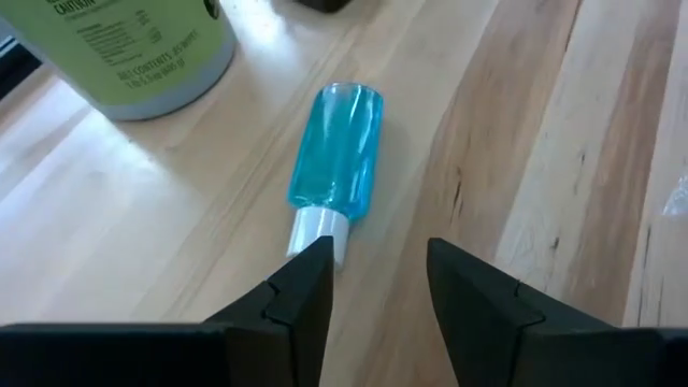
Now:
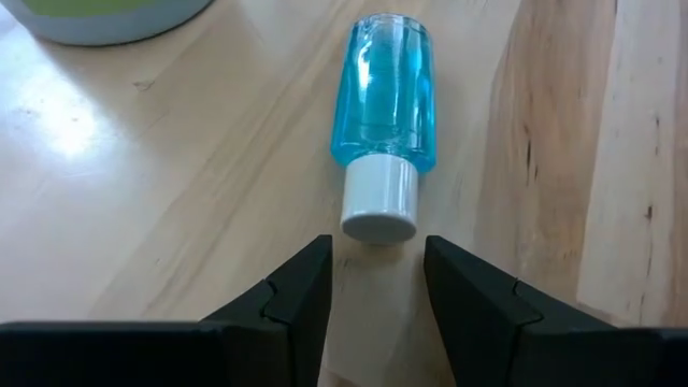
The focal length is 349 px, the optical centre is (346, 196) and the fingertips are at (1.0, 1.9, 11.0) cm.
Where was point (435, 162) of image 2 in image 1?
[367, 209]
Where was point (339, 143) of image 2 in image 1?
[292, 196]
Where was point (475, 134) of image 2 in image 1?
[413, 178]
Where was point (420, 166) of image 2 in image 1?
[353, 213]
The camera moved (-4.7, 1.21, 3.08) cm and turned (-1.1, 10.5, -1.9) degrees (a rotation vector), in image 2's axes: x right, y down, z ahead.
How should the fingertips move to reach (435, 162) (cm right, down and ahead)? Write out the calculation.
Match in image 1: (367, 209)
Lens distortion: small
Without the rotation = (367, 209) rotated by (1.1, -10.5, 1.9) degrees = (302, 202)
Shift in x = 302 - 435 = -133 px
Pixels from centre = 302 - 346 = -44 px
Depth = (focal length * move right - pixels from centre * move ahead) / shift = (349 * (-4.7) - (-44) * 3.08) / (-133) = (-1640.3 - (-135.52)) / (-133) = -1504.78 / (-133) = 11.3 cm
Right of the camera = (x - centre x) * depth / focal length = (435 - 346) * 11.3 / 349 = 2.9 cm
Down from the camera = (y - centre y) * depth / focal length = (162 - 196) * 11.3 / 349 = -1.1 cm
Offset = (right, down, depth) - fingertips = (2.9, -1.1, 11.3) - (1.0, 1.9, 11.0) = (1.9, -3.0, 0.3) cm
Between the fingers? no
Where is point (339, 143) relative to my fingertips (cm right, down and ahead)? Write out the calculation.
Match in image 1: (292, 196)
Lens distortion: small
Without the rotation = (292, 196) rotated by (1.1, -10.5, 1.9) degrees = (224, 186)
Shift in x = 224 - 339 = -115 px
Pixels from centre = 224 - 346 = -122 px
Depth = (focal length * move right - pixels from centre * move ahead) / shift = (349 * (-4.7) - (-122) * 3.08) / (-115) = (-1640.3 - (-375.76)) / (-115) = -1264.54 / (-115) = 11.0 cm
Right of the camera = (x - centre x) * depth / focal length = (339 - 346) * 11.0 / 349 = -0.2 cm
Down from the camera = (y - centre y) * depth / focal length = (143 - 196) * 11.0 / 349 = -1.7 cm
Offset = (right, down, depth) - fingertips = (-0.2, -1.7, 11.0) - (1.0, 1.9, 11.0) = (-1.2, -3.6, 0.0) cm
Between the fingers? no
